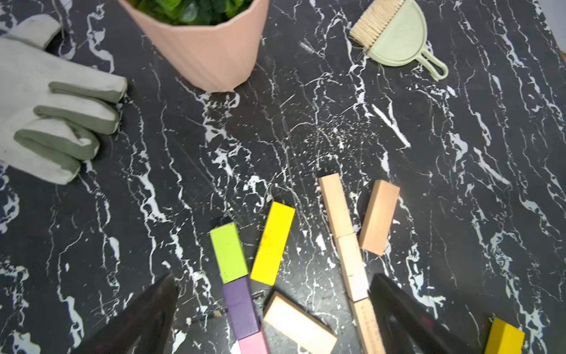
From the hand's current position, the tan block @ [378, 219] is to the right.
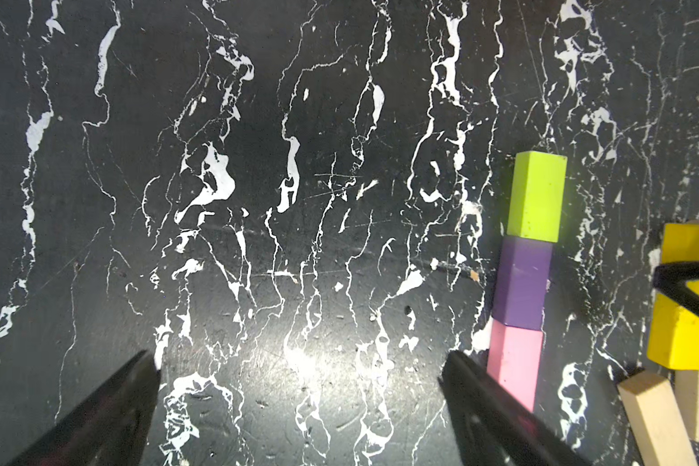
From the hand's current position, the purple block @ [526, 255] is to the right.
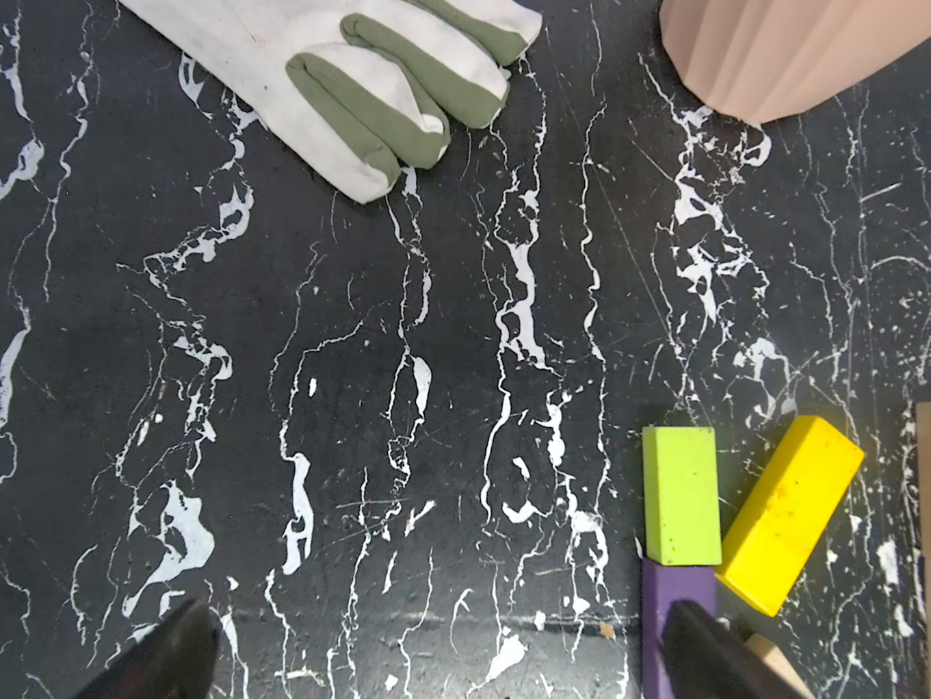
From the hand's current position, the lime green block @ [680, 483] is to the right.
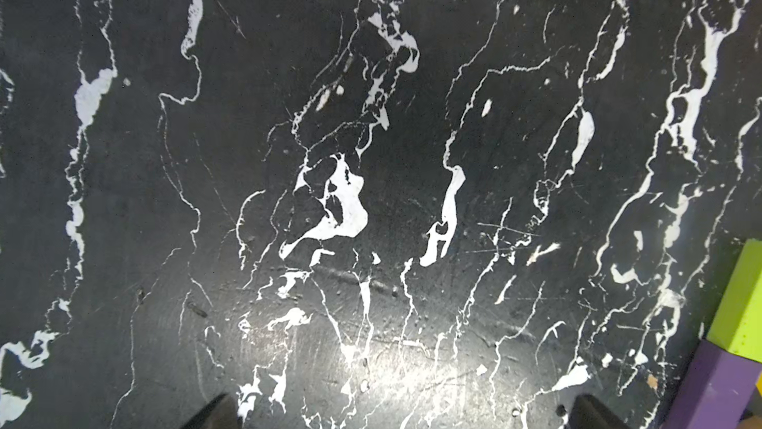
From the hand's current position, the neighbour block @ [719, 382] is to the right.
